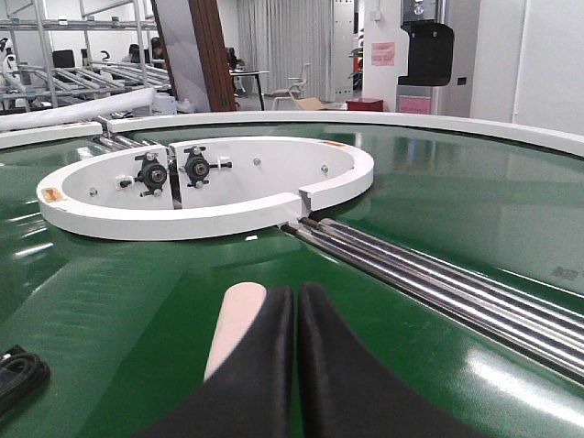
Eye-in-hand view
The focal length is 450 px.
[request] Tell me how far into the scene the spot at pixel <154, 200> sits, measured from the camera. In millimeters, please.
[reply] approximately 1090 mm
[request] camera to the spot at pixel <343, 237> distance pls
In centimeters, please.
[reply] approximately 64.4 cm
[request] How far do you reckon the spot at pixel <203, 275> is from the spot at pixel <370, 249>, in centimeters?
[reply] approximately 22.1 cm
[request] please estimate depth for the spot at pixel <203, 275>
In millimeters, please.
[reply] approximately 548 mm
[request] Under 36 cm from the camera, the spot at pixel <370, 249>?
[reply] no
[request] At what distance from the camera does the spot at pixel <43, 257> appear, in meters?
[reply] approximately 0.610 m
